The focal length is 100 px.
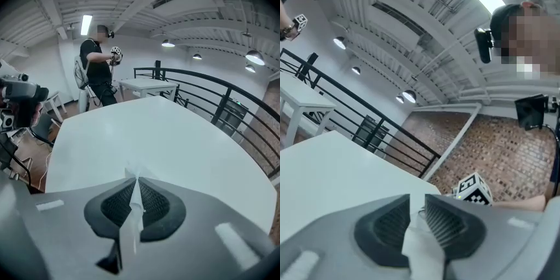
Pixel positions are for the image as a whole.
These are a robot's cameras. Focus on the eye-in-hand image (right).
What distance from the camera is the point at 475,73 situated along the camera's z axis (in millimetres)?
1566

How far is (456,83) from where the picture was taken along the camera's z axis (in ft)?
7.571

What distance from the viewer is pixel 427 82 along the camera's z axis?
297.9 centimetres

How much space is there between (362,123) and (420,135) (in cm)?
315.9

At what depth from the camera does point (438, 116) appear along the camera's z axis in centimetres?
335.8

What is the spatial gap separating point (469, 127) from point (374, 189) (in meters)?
2.238

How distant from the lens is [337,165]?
0.852ft

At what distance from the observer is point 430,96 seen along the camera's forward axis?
161.17 inches

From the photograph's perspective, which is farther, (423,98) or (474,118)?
(423,98)

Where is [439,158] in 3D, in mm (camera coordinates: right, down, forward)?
(425, 391, 2083)

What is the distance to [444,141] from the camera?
8.141ft

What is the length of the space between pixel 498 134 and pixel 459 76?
1646 millimetres

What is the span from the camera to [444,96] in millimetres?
3370

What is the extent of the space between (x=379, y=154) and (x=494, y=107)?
5067 millimetres

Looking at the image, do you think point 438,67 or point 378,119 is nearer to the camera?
point 438,67

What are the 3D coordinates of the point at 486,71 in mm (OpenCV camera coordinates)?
(1293, -1335, 1509)

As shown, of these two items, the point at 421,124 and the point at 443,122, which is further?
the point at 421,124
